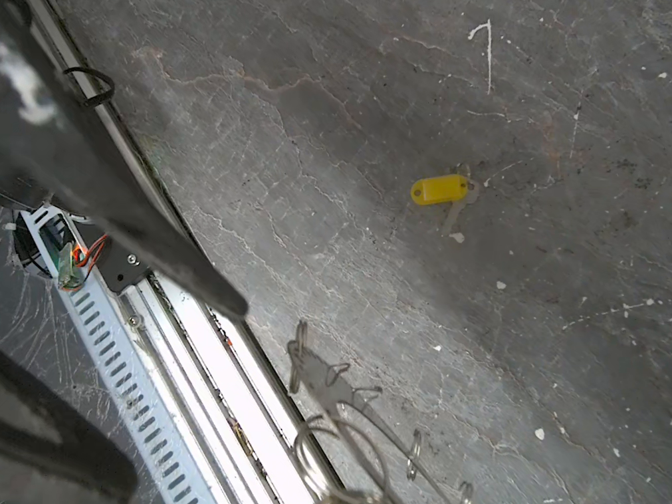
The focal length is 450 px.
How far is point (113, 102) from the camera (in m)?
0.46
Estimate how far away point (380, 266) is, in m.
0.39
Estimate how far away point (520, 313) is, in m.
0.37
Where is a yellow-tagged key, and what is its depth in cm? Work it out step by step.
Location: (448, 187)
Edges: (412, 193), (468, 185)
Size in the image = √((468 - 412)² + (193 - 185)²) = 57 px
Actual size ≈ 4.9 cm
Distance = focal length × actual size / size in the image = 450 × 4.9 / 57 = 38.7 cm
